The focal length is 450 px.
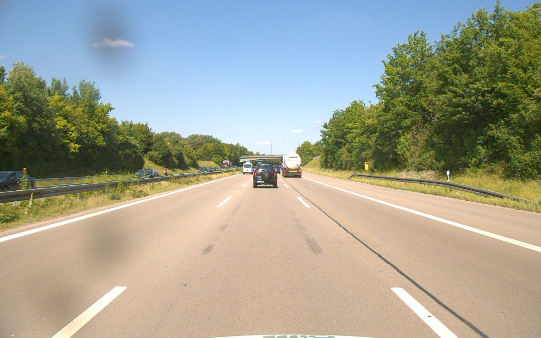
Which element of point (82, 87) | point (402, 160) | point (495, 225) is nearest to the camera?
point (495, 225)

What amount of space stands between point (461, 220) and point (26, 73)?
251 ft

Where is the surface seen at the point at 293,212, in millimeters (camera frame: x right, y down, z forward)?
(621, 1501, 15373)

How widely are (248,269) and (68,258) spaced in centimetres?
319

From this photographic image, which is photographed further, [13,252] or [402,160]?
[402,160]

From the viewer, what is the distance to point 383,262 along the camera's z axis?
7.45 meters

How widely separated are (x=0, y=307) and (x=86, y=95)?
77.3 m

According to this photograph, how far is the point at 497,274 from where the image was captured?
657 cm

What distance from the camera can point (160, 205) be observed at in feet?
60.1

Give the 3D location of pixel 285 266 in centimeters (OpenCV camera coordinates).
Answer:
(17, 149, 709)

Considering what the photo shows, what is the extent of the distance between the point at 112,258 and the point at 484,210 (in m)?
13.3

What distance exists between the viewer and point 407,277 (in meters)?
6.50

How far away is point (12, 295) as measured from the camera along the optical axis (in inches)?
217

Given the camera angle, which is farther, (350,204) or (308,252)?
(350,204)

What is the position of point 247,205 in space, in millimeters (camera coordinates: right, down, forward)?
(-1092, 1493, 18246)

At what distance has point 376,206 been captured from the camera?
17.8 meters

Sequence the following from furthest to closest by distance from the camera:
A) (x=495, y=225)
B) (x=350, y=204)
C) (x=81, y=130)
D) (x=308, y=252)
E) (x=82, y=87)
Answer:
(x=82, y=87), (x=81, y=130), (x=350, y=204), (x=495, y=225), (x=308, y=252)

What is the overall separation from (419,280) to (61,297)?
181 inches

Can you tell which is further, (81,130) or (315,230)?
(81,130)

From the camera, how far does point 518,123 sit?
26.3 metres

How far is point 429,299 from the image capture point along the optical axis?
532 centimetres

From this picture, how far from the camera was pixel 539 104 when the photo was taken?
24.6 m

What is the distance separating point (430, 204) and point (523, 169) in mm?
9792
